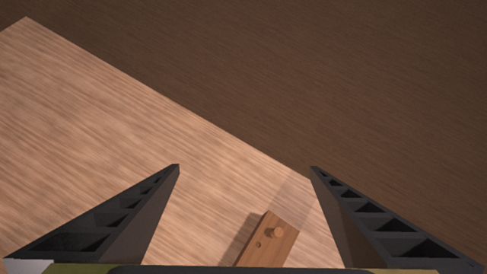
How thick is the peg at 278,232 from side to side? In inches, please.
0.5
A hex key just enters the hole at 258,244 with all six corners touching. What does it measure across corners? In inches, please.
0.3
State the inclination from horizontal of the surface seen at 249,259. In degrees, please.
0
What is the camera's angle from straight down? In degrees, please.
27
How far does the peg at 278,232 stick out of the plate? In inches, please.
0.8
